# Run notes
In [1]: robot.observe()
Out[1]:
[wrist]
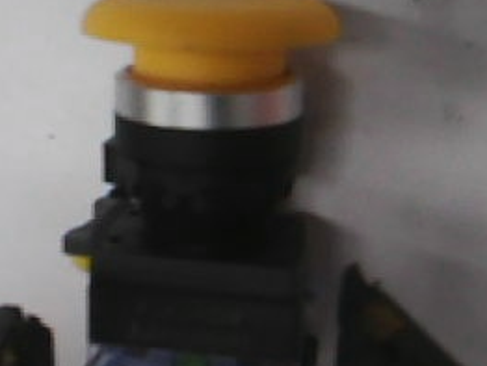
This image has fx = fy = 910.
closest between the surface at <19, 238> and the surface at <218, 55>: The surface at <218, 55>
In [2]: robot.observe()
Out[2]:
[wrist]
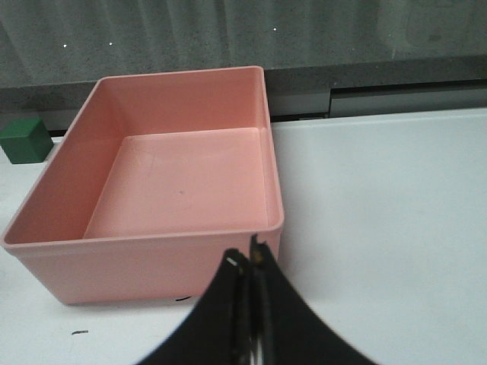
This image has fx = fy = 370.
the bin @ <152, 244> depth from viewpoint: 310 mm
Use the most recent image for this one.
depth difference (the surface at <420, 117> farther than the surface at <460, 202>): 145 mm
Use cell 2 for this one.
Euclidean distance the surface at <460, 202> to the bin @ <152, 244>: 358 mm
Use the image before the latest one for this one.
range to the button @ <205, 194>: 126 mm
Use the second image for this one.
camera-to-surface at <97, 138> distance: 503 mm
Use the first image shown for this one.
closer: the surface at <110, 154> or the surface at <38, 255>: The surface at <110, 154>
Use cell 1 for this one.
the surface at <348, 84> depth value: 156 mm
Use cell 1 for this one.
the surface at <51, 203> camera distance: 166 mm
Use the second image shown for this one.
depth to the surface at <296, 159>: 530 mm
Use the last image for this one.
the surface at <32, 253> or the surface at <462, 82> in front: The surface at <32, 253>
